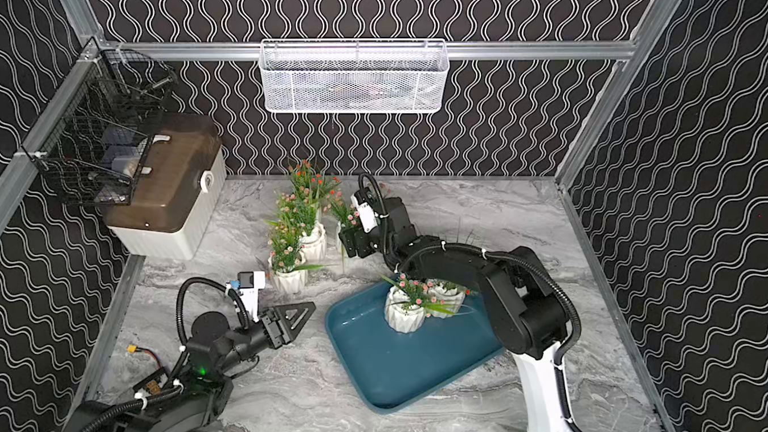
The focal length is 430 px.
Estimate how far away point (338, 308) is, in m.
0.89
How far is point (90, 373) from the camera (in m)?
0.93
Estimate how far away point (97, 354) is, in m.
0.95
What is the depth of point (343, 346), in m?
0.92
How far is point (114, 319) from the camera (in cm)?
99.2
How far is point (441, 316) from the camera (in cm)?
94.9
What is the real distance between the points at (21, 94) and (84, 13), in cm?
25.1
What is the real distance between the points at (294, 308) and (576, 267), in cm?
72.1
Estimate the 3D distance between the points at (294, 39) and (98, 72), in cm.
42.7
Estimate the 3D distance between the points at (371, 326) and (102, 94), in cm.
82.2
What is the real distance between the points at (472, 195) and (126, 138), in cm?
88.2
